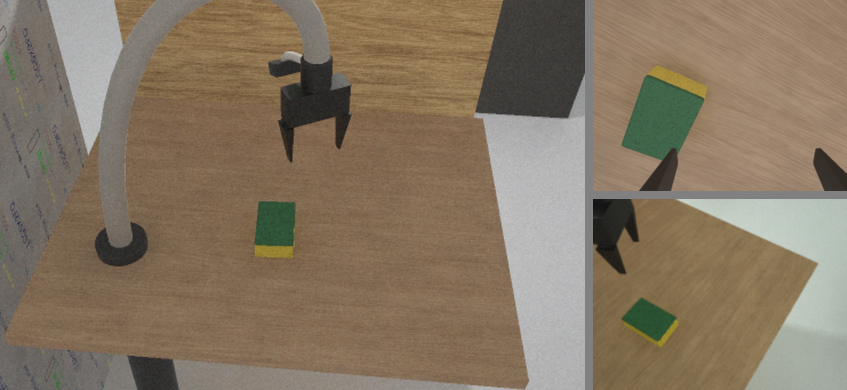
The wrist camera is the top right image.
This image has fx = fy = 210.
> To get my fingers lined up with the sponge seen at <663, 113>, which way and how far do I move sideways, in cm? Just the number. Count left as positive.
8.5
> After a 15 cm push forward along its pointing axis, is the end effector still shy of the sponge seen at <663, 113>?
no
